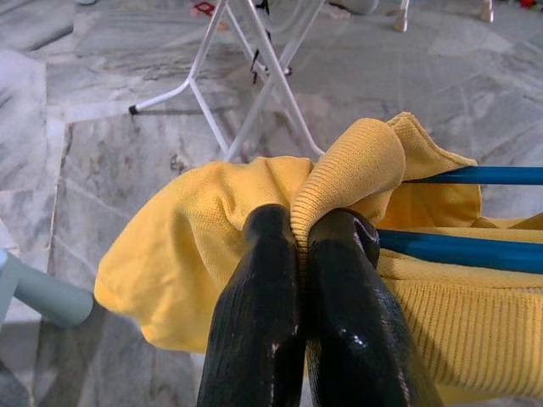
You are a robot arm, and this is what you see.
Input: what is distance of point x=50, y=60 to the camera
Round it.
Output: From where the picture was taken, point x=50, y=60 is about 117 cm away.
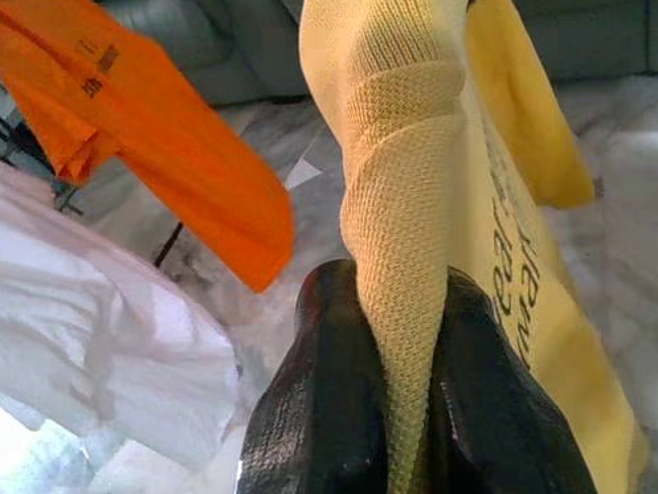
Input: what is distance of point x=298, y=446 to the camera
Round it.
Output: From where the picture was taken, point x=298, y=446 is about 6 cm away.
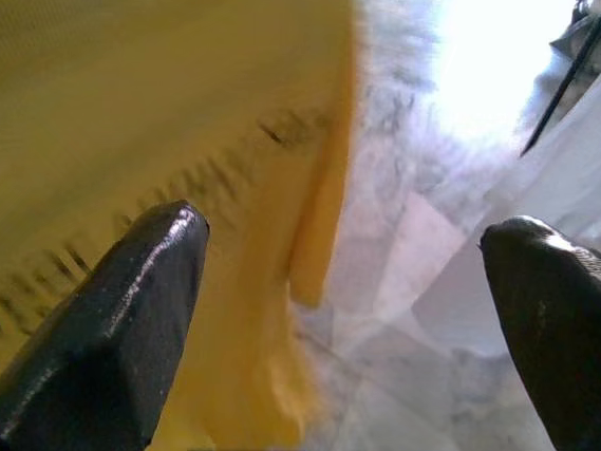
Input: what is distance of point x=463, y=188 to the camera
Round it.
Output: From where the picture was taken, point x=463, y=188 is about 115 cm away.
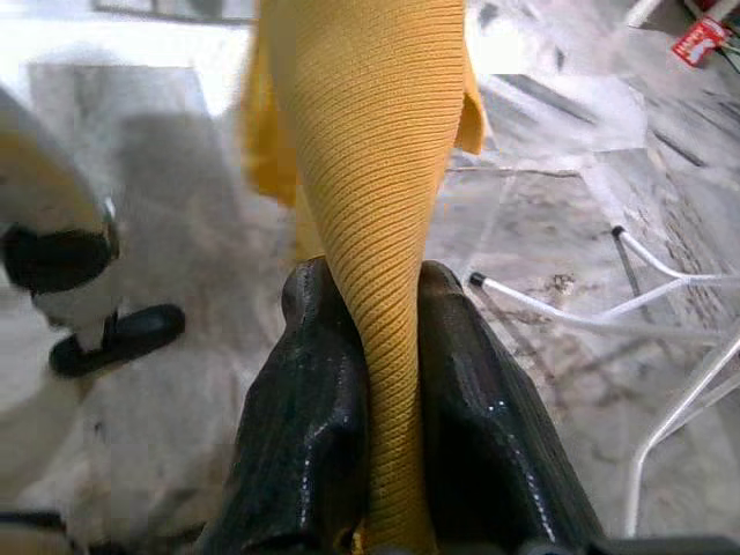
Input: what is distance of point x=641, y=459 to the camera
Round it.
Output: From where the picture was taken, point x=641, y=459 is about 75 cm away.
